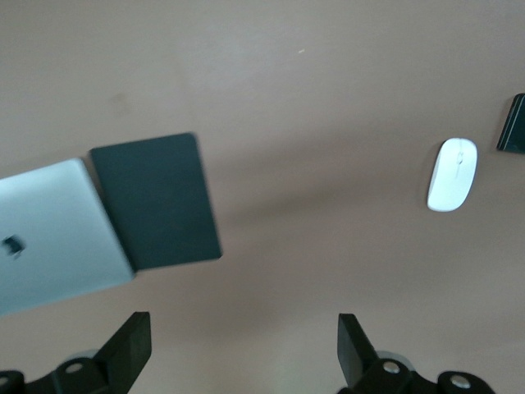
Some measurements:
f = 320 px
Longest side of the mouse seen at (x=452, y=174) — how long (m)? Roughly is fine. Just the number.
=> 0.12
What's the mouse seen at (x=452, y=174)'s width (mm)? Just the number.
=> 61
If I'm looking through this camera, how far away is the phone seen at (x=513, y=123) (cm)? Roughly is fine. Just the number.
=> 46
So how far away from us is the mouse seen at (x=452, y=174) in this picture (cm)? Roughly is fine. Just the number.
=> 47
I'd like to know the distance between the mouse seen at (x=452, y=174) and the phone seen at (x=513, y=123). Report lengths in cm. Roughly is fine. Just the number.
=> 11
